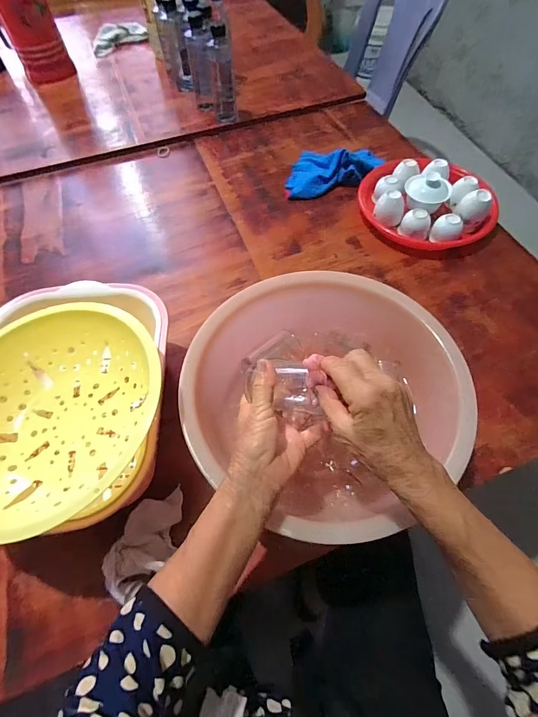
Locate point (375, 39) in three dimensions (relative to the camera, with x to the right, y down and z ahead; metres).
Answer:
(0.368, -1.108, 1.240)

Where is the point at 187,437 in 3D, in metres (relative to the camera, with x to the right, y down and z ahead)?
(-0.087, 0.086, 0.385)

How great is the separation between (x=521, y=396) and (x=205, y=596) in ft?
1.601

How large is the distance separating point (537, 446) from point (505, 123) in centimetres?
160.2

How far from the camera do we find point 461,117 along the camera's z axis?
166.3cm

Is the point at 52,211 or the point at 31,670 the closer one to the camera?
the point at 31,670

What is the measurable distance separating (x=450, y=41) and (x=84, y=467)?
217.1 centimetres

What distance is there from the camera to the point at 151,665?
252mm

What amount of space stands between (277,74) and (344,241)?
0.671m

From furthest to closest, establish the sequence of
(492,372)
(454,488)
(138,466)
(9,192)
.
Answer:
(9,192), (492,372), (138,466), (454,488)

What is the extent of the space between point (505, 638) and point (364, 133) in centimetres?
93.2

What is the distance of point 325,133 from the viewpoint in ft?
2.739

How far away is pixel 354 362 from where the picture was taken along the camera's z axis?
0.317m

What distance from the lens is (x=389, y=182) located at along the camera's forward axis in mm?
686

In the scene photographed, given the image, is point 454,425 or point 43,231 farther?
point 43,231

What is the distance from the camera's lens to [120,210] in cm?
73.4

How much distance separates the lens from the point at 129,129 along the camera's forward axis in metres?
0.877

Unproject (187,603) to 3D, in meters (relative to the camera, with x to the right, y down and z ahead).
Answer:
(-0.062, 0.187, 0.273)

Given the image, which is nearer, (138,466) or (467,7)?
(138,466)

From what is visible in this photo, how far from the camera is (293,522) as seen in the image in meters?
0.341

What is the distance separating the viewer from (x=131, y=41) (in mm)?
1100

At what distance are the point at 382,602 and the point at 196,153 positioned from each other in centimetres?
93.3

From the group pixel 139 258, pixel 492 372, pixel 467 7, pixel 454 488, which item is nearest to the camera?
pixel 454 488
